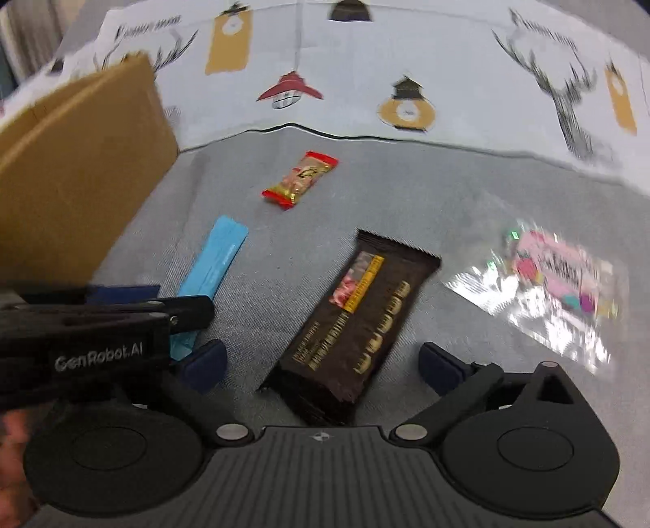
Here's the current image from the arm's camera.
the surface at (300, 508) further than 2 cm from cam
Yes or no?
Yes.
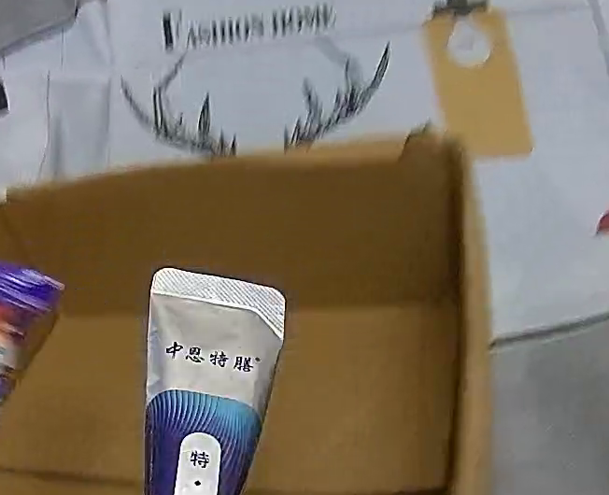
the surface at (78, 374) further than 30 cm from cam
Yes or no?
Yes.
